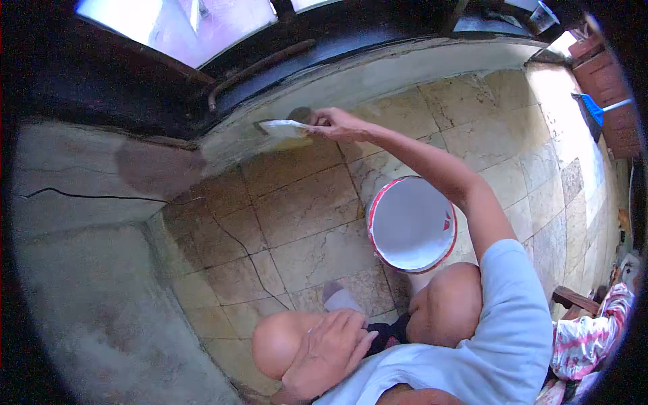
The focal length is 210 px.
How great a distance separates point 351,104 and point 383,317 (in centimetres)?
61.4

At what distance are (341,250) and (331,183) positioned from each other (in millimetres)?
189

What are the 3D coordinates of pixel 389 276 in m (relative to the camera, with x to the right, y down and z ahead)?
(0.173, 0.211, 0.553)

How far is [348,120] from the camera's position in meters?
0.351

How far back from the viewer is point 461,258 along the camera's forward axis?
0.360 metres

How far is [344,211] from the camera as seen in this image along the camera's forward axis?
563mm

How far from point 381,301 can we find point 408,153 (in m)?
0.440

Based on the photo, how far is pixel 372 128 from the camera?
335 millimetres

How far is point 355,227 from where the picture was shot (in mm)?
562

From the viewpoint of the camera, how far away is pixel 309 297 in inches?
22.74

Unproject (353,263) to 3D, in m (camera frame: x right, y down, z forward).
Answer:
(0.067, 0.168, 0.565)

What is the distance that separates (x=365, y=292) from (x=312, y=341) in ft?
1.239

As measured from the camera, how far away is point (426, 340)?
0.649 feet

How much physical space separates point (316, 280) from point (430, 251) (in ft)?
1.088

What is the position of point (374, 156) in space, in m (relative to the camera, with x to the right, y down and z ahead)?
(0.121, -0.129, 0.545)

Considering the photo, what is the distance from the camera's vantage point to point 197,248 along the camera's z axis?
1.968 feet

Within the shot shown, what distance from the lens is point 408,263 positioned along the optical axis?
0.380 meters
